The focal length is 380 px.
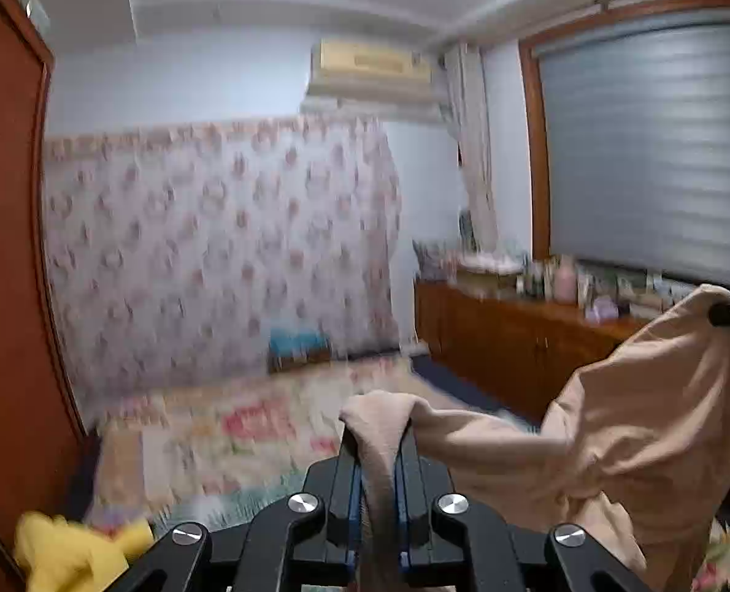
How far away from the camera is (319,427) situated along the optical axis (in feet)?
4.019

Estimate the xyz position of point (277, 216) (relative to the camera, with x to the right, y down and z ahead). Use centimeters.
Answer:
(-52.2, -48.5, 220.3)

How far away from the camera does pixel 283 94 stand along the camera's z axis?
2098 millimetres

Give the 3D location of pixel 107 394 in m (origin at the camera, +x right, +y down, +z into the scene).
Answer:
(-1.553, 0.541, 1.829)

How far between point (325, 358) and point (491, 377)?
37.73 inches

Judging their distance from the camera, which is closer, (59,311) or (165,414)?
(165,414)

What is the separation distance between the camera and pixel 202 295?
80.92 inches

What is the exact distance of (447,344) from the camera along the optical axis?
2.401 m

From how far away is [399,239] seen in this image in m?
2.609

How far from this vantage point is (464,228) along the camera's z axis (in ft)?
8.788

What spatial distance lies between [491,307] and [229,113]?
1896 mm

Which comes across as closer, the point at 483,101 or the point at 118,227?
the point at 118,227

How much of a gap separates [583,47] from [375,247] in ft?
6.247

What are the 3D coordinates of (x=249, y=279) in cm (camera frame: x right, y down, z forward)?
(-68.1, -10.5, 217.0)

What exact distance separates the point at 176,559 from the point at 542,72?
2.662 metres

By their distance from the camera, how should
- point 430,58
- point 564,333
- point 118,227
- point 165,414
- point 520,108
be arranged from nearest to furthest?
point 165,414 → point 564,333 → point 118,227 → point 520,108 → point 430,58

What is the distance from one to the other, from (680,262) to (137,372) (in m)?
3.002

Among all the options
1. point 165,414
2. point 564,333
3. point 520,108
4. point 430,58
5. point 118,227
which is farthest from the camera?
point 430,58

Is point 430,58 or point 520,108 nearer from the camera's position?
point 520,108

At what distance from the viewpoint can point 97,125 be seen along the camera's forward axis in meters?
1.637

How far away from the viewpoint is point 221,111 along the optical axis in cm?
195.7

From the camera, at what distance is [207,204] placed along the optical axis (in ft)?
6.584

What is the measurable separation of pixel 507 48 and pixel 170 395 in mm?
2841
